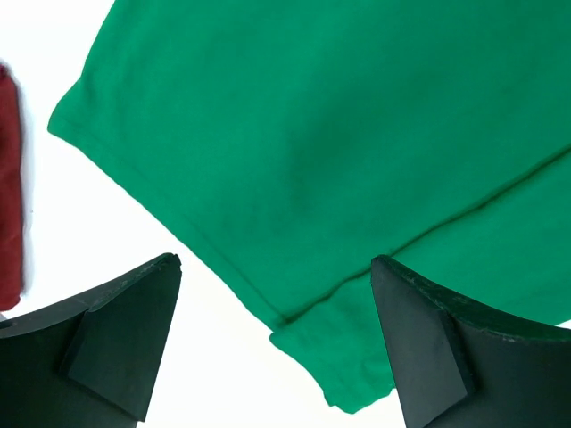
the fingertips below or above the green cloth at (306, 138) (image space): below
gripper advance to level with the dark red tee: 14.7 centimeters
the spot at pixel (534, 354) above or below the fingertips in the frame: below
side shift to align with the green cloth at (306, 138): right: 1.8 centimeters
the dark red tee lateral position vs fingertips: left: 21.5 centimeters
